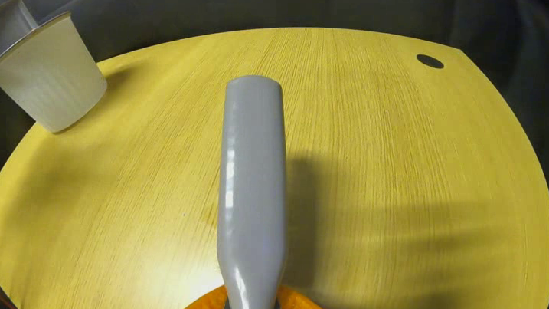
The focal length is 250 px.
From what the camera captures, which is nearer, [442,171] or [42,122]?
[442,171]

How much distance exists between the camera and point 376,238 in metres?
0.149

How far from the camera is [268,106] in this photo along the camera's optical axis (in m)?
0.128

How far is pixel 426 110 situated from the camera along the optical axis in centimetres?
21.7

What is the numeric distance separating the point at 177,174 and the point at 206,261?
0.085 meters

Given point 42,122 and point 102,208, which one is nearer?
point 102,208

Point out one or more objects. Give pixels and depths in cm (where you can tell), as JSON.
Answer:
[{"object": "yellow desktop", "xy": [388, 195], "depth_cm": 16.8}, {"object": "bin", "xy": [49, 83]}, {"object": "dustpan", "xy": [0, 31]}, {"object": "grey broom", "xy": [251, 173], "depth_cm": 10.9}]

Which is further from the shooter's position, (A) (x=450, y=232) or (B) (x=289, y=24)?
(B) (x=289, y=24)

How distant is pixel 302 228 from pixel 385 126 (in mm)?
126

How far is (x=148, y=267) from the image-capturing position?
0.145 meters

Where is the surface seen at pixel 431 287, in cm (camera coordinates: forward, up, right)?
(12.0, -9.2, 11.0)

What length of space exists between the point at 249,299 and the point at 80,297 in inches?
6.74

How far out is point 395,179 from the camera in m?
0.176

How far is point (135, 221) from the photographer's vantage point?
16.9 cm

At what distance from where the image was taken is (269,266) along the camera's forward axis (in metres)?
0.093

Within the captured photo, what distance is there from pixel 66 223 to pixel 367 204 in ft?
0.889

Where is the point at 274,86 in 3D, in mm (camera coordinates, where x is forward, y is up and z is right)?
(137, 44, 1)

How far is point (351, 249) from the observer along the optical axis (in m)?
0.146
